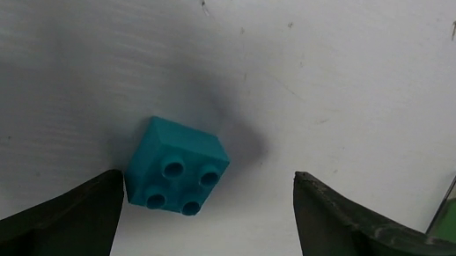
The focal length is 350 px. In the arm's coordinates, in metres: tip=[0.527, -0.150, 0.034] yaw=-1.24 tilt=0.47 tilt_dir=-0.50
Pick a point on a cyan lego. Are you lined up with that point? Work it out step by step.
Cyan lego: at (179, 162)
Where the gripper would land: (206, 178)
Offset right in the picture ~ -0.013 m
Offset up in the picture ~ 0.019 m
Picture right, in the arm's axes = (cos(yaw), sin(yaw)) = (cos(-1.24), sin(-1.24)) = (0.325, -0.946)
Picture up, in the arm's axes = (-sin(yaw), cos(yaw)) = (0.946, 0.325)
Move = offset right * picture right + offset up * picture up = -0.013 * (0.325, -0.946) + 0.019 * (0.946, 0.325) = (0.014, 0.018) m
New position = tip + move = (0.527, -0.150) + (0.014, 0.018) = (0.541, -0.132) m
Distance to move = sqrt(0.014**2 + 0.018**2) = 0.023 m
Lined up (within 0.02 m)? 0.023 >= 0.02, so no
